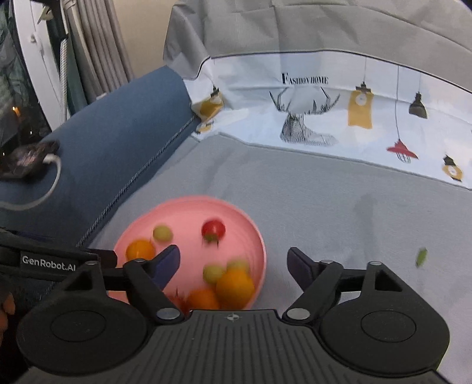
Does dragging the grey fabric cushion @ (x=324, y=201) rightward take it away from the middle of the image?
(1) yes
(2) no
(1) yes
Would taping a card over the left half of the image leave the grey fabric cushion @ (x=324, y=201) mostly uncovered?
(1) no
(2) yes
(2) yes
